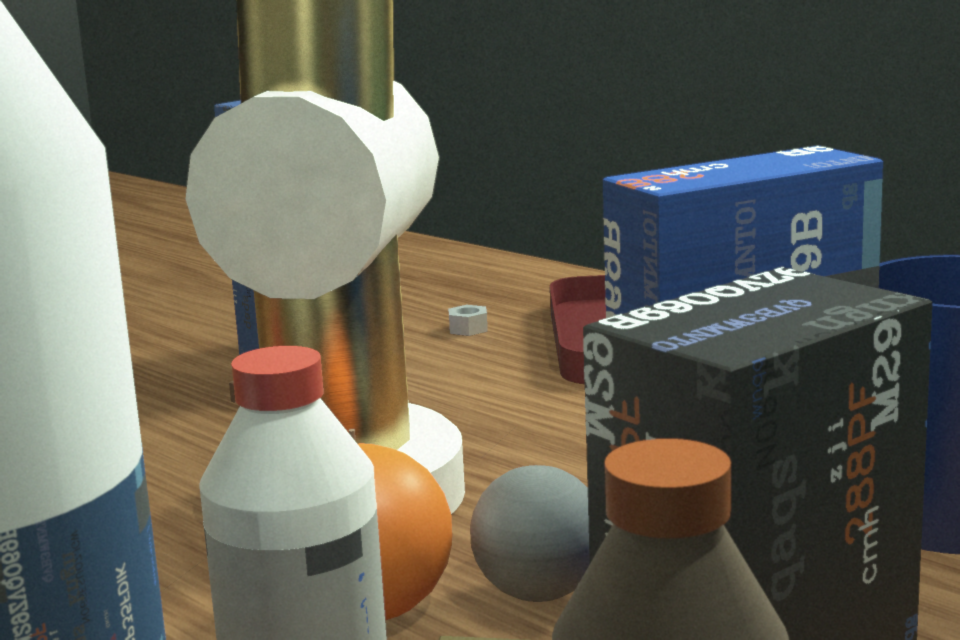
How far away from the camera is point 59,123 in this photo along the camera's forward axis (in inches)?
12.90

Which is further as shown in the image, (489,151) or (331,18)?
(489,151)

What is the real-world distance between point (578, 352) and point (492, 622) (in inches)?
11.57

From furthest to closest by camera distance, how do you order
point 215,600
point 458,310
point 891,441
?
point 458,310, point 215,600, point 891,441

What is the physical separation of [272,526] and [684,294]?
162 millimetres

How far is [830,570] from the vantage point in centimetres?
44.5

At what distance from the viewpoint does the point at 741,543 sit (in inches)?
16.33

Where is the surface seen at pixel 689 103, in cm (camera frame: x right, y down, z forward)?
(46.8, -48.3, 320.0)

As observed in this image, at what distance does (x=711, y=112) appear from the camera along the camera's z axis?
320.8 centimetres

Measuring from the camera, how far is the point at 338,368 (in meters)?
0.655

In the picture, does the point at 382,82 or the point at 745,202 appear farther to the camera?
the point at 382,82

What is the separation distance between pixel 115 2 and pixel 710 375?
9.480 ft

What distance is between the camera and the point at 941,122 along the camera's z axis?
324.1 cm

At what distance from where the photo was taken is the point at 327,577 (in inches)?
18.93

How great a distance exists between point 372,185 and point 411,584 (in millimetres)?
167

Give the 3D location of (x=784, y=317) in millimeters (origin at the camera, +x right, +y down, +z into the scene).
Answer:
(93, -1, 440)

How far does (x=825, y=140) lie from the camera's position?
324.0cm

